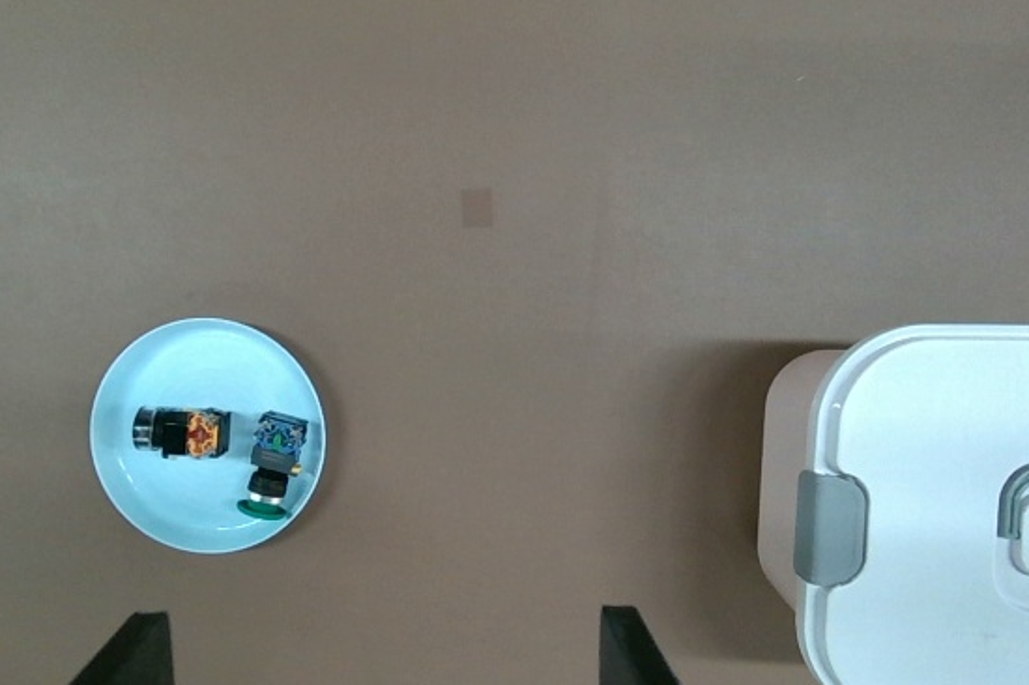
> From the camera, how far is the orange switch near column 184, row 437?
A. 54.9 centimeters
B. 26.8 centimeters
A. 54.9 centimeters
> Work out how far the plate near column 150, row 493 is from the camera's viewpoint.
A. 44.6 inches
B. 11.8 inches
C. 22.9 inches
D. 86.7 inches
C. 22.9 inches
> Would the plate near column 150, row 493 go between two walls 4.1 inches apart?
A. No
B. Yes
A. No
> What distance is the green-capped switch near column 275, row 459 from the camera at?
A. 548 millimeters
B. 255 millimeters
A. 548 millimeters
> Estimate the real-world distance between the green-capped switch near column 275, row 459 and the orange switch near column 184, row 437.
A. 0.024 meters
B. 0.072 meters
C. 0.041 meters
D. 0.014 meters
B. 0.072 meters
